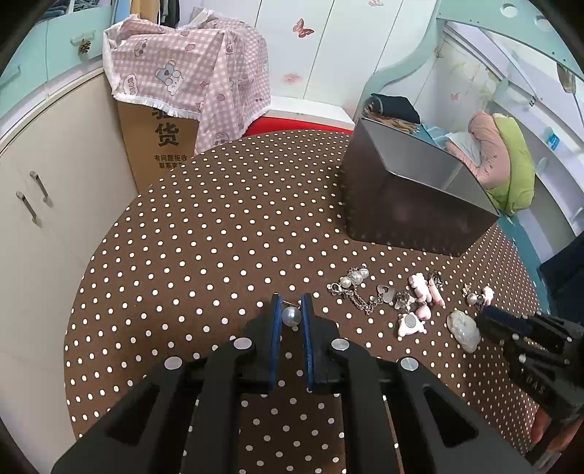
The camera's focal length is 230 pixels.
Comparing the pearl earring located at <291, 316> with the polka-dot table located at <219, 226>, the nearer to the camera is the pearl earring.
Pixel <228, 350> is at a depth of 6.9 cm.
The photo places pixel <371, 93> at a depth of 120.2 cm.
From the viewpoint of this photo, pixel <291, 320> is 12.4 cm away.
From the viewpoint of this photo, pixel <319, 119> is 112.4 cm away.
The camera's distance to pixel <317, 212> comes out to 19.0 cm.
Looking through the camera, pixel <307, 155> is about 24.2 cm away.
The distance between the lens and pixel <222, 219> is 16.6 cm.
